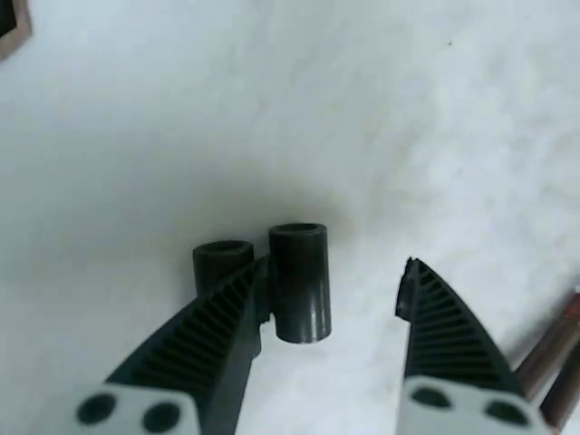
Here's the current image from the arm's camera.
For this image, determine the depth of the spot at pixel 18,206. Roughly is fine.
~12 cm
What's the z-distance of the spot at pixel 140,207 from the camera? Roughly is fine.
~12 cm
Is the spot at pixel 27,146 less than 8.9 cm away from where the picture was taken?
no
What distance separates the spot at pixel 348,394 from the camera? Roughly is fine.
~14 cm
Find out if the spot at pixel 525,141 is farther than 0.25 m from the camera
no
